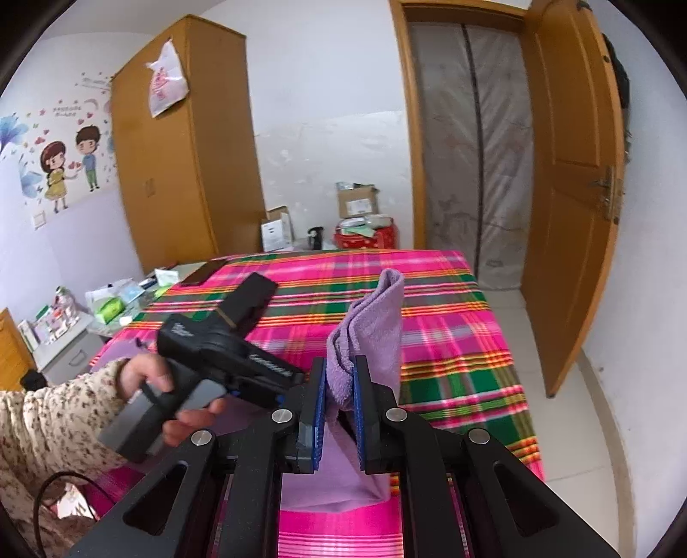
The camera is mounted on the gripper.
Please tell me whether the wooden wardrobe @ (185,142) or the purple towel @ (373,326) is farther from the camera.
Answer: Of the wooden wardrobe @ (185,142) and the purple towel @ (373,326), the one farther from the camera is the wooden wardrobe.
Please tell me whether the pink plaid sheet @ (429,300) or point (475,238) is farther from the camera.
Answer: Of the pink plaid sheet @ (429,300) and point (475,238), the one farther from the camera is point (475,238).
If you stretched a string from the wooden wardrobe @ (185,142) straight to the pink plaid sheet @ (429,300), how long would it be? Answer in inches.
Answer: Going straight from the wooden wardrobe @ (185,142) to the pink plaid sheet @ (429,300) covers 51.2 in.
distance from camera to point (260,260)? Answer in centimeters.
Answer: In camera coordinates, point (260,260) has a depth of 74.0 cm.
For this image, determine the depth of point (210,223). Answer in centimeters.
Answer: Point (210,223) sits 119.7 cm from the camera.
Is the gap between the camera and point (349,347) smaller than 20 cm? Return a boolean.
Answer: True
